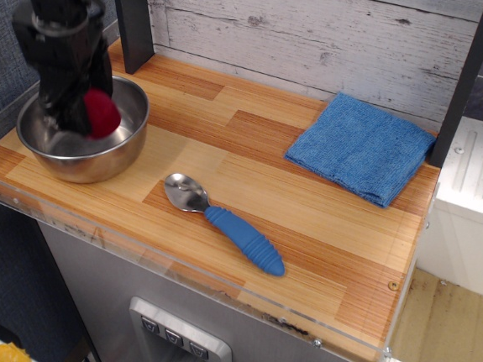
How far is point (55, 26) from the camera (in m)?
0.37
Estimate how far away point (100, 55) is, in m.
0.44
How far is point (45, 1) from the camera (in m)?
0.35
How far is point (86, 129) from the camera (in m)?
0.44
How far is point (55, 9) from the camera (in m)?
0.36
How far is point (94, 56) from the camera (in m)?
0.44
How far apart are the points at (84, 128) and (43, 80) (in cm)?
5.5
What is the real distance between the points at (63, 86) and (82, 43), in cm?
3.7
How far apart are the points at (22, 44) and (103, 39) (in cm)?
8.0
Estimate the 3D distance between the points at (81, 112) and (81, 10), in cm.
8.4
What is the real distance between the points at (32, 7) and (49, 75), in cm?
5.1
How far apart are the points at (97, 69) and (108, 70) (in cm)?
1.0
